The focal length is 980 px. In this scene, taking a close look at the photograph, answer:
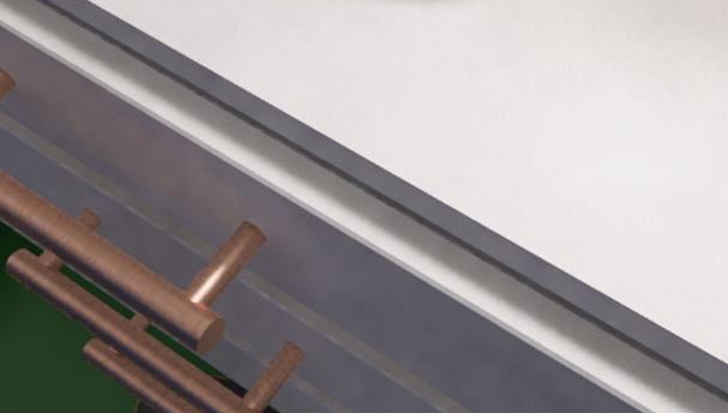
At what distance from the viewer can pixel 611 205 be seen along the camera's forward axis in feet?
0.677

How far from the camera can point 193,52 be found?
236 millimetres

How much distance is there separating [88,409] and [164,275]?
20.6 cm

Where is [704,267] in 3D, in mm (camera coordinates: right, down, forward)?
(70, 12, 198)

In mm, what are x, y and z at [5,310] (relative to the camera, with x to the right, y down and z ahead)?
(-210, 61, 582)

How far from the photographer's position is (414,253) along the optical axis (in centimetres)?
22.0

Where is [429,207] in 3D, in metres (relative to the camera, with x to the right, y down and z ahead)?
(0.015, 0.000, 0.216)

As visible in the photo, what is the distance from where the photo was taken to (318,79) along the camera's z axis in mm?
229

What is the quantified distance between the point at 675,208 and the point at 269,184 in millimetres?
93

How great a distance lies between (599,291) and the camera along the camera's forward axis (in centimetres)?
19.7

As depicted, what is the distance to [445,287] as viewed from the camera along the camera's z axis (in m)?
0.215

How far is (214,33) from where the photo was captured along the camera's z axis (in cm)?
23.8

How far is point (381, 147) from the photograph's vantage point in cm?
21.8

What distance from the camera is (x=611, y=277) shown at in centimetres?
19.8
